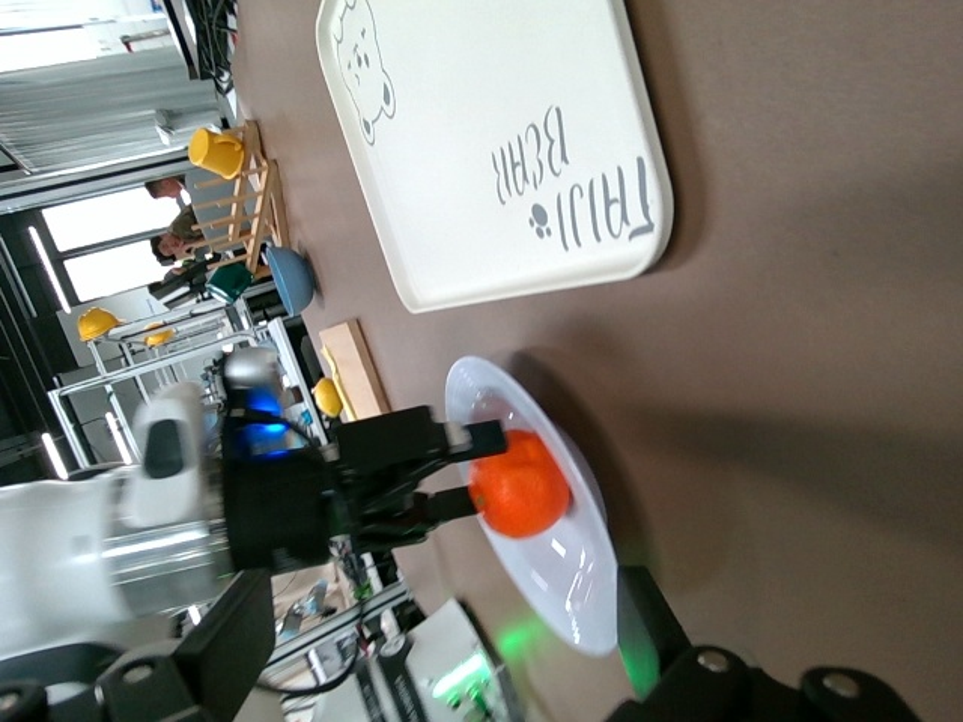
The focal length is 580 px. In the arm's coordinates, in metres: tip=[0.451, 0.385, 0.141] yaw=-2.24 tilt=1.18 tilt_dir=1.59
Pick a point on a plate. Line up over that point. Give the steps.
Plate: at (580, 579)
Going straight down, the gripper lands at: (792, 400)
Error right in the picture ≈ -0.065 m
Error up in the picture ≈ -0.232 m
Picture right, in the arm's axes = (cos(yaw), sin(yaw)) = (cos(-2.24), sin(-2.24)) = (-0.620, -0.784)
Picture up, in the arm's axes = (-sin(yaw), cos(yaw)) = (0.784, -0.620)
Move = error right × picture right + error up × picture up = -0.065 × (-0.620, -0.784) + (-0.232) × (0.784, -0.620) = (-0.142, 0.195) m
Goal = tip + move = (0.451, 0.385) + (-0.142, 0.195) = (0.309, 0.580) m
Length of the move = √((-0.142)² + 0.195²) = 0.241 m
Already lined up (within 0.02 m)? 0.241 ≥ 0.02, so no
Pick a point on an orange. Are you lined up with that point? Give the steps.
Orange: at (519, 485)
Going straight down, the gripper lands at: (792, 400)
Error right in the picture ≈ -0.108 m
Error up in the picture ≈ -0.153 m
Picture right, in the arm's axes = (cos(yaw), sin(yaw)) = (cos(-2.24), sin(-2.24)) = (-0.620, -0.784)
Picture up, in the arm's axes = (-sin(yaw), cos(yaw)) = (0.784, -0.620)
Move = error right × picture right + error up × picture up = -0.108 × (-0.620, -0.784) + (-0.153) × (0.784, -0.620) = (-0.053, 0.180) m
Goal = tip + move = (0.451, 0.385) + (-0.053, 0.180) = (0.398, 0.565) m
Length of the move = √((-0.053)² + 0.180²) = 0.188 m
Lined up (within 0.02 m)? 0.188 ≥ 0.02, so no
